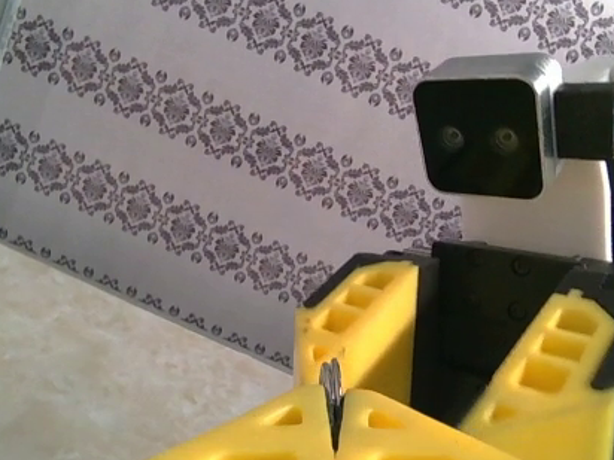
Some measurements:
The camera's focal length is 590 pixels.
**How far would I have to move to get from point (406, 375) to point (355, 282) in a straight line in mm?**
34 millimeters

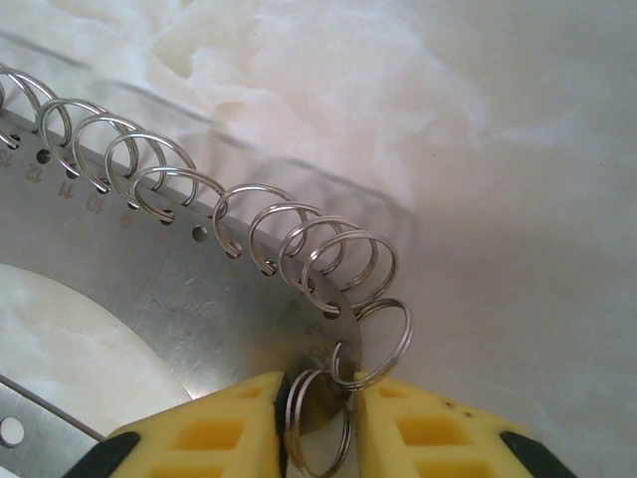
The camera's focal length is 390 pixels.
**How far would I have to move to get from point (435, 67) to point (49, 269) in a straight line in mm?**
116 millimeters

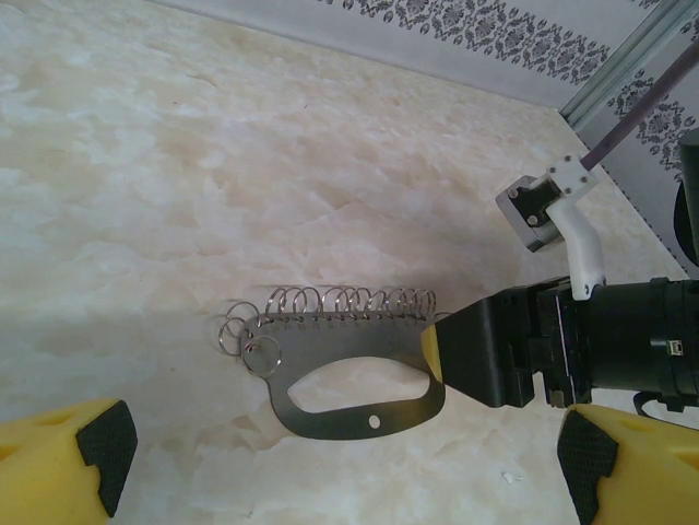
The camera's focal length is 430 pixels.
**How far would I have to move to get from point (589, 348) to point (407, 321) in a straight line in mm?**
126 millimeters

